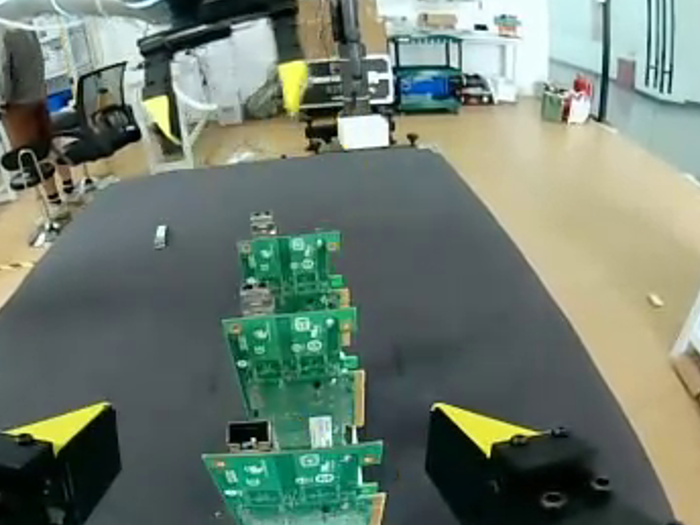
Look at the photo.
Determine whether the module located at (157, 232) is located at a distance greater than 15 inches from the camera. -> Yep.
depth of point (623, 393)
No need to be exact. Answer in a sentence. -> The camera sees point (623, 393) at a depth of 44 inches.
Point (397, 499) is further than the boards located at (298, 481) by how much? No need to be exact. Answer in a sentence. -> The depth gap between the boards located at (298, 481) and the farther point (397, 499) is 4 inches.
How far away does point (112, 505) sit from the point where this was shot? No need to be exact. Answer in a sentence. -> The estimated depth of point (112, 505) from the camera is 10 inches.
